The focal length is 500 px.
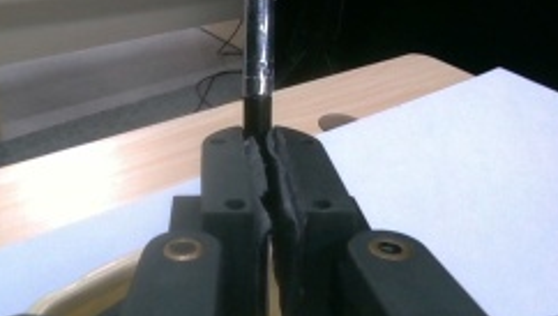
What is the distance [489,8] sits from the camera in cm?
111.3

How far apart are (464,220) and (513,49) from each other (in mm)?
860

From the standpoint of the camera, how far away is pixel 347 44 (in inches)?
59.12

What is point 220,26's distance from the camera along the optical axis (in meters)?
1.842

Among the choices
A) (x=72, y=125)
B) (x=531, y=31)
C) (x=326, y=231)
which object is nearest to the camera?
(x=326, y=231)

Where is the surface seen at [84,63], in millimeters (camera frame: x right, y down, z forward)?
(-697, -338, 1701)

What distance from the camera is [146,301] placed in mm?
60

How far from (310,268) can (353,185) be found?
0.296 m

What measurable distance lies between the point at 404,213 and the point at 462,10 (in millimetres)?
943

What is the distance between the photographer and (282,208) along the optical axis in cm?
8.6

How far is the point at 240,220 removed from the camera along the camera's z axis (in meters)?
0.078

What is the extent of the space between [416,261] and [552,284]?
0.977 ft

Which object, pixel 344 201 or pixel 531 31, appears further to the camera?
pixel 531 31

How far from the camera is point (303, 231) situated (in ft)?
0.260

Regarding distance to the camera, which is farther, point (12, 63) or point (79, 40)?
point (79, 40)

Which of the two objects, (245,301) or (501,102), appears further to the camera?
(501,102)

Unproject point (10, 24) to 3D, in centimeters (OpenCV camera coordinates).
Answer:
(-71.3, -35.5, 123.0)

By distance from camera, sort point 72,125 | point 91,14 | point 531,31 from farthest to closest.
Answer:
point 72,125 > point 91,14 > point 531,31

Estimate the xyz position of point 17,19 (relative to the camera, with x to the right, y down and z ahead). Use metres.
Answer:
(-0.698, -0.370, 1.239)

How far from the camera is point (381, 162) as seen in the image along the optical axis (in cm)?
40.6

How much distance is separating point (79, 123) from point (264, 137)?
1.563 m

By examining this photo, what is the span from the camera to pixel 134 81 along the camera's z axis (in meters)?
1.756
